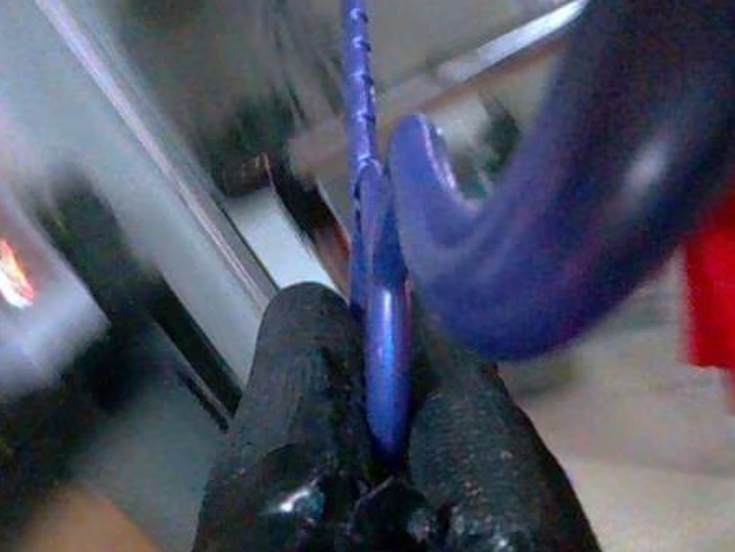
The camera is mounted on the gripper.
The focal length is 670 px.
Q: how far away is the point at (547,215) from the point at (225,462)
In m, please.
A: 0.037 m
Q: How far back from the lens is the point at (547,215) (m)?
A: 0.054 m
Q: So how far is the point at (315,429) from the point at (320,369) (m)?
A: 0.009 m
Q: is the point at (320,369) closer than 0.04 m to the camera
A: no
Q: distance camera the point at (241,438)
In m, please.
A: 0.064 m
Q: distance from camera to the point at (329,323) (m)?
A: 0.076 m
